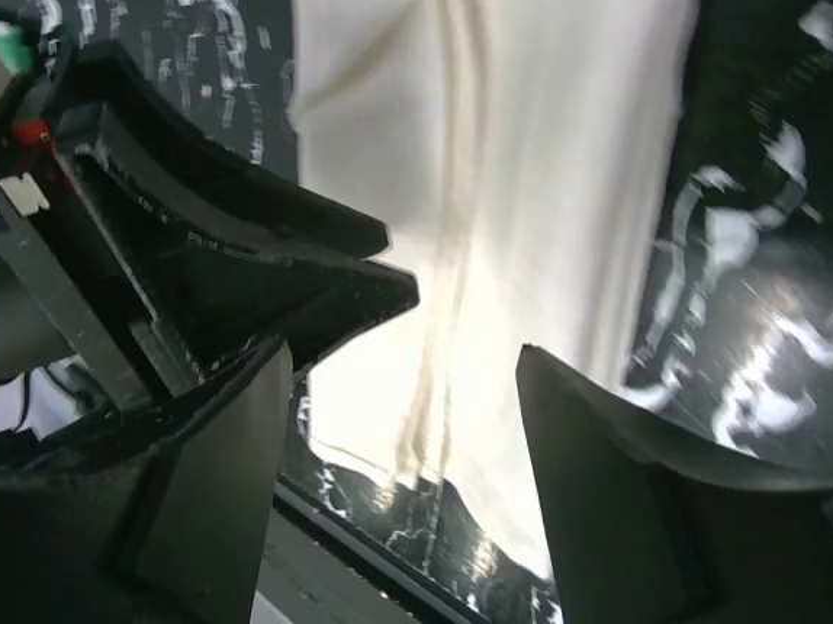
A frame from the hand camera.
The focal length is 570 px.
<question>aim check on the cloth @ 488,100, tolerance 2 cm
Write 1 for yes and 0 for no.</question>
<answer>0</answer>
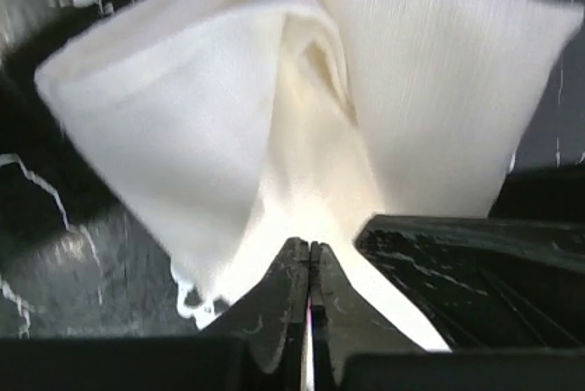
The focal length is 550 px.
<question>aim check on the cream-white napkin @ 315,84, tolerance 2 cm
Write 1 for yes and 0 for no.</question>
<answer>0</answer>
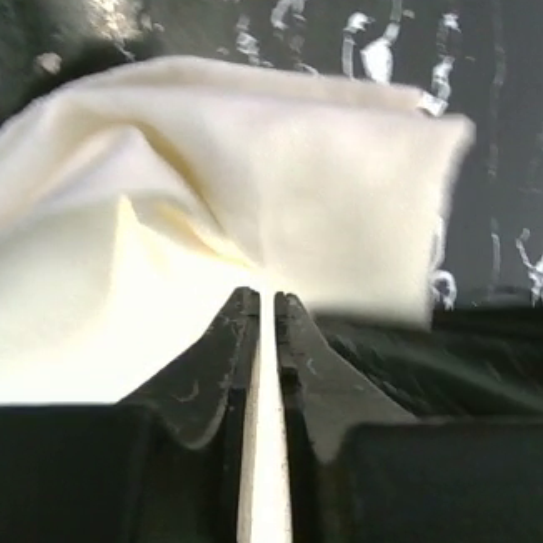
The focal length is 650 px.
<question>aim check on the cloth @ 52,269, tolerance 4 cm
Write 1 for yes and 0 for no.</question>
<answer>0</answer>
